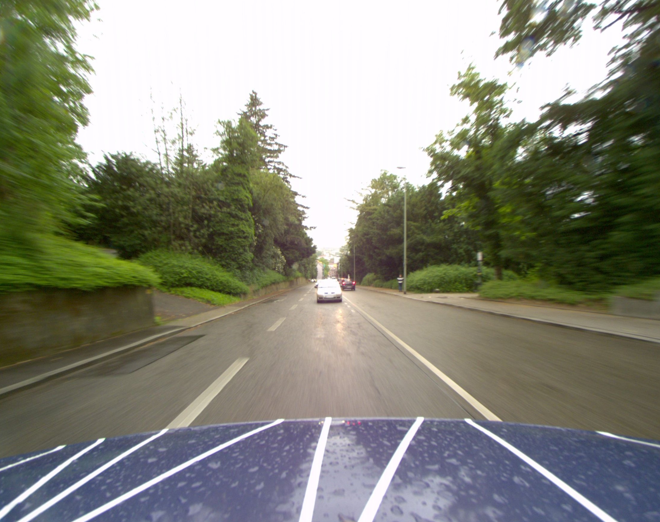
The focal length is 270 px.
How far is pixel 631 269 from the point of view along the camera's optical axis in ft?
25.8

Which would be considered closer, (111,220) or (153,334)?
(153,334)

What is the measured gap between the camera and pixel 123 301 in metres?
8.26

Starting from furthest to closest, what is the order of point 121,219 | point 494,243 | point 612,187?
point 121,219 → point 494,243 → point 612,187

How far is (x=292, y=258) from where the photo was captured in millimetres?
43261

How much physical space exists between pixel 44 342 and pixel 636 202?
1483cm

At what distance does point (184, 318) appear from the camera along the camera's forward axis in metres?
12.0

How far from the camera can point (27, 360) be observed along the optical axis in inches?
213

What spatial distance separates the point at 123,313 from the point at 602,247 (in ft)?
49.1

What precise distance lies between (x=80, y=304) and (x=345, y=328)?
23.7 ft

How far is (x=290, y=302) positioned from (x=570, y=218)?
641 inches

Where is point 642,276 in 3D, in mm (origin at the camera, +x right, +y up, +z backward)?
(9006, -466, -7858)

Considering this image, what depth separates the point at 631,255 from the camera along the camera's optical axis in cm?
787

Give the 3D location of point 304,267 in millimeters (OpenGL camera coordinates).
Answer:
(-7357, -2146, -77891)

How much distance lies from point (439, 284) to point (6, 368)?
22.7 m

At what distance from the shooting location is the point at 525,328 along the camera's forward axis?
775 centimetres

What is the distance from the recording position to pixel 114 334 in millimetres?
7748

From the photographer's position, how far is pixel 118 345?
726 cm

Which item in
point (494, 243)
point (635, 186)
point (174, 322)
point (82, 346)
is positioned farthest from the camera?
point (494, 243)

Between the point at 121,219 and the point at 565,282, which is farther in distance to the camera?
the point at 121,219

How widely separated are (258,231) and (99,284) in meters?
18.3

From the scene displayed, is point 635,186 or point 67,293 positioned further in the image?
point 635,186

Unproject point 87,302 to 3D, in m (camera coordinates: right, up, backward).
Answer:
(-6.32, -1.08, -7.00)
